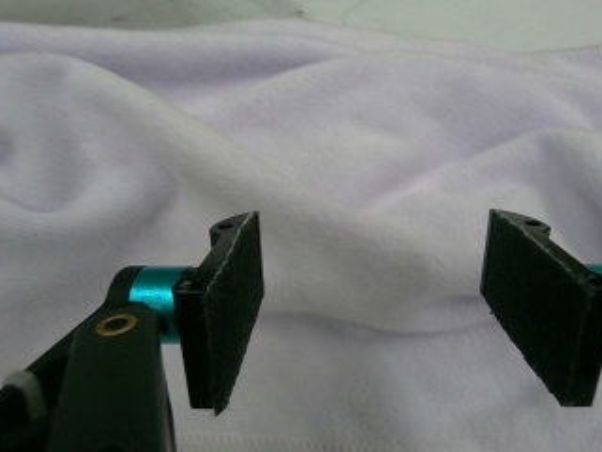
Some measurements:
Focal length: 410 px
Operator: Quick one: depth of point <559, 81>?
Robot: 22.4 cm
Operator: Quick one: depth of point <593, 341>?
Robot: 6.5 cm
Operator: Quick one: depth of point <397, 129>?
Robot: 22.2 cm
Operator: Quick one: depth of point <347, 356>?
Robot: 15.8 cm
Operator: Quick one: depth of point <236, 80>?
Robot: 25.4 cm
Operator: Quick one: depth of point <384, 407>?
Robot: 14.7 cm
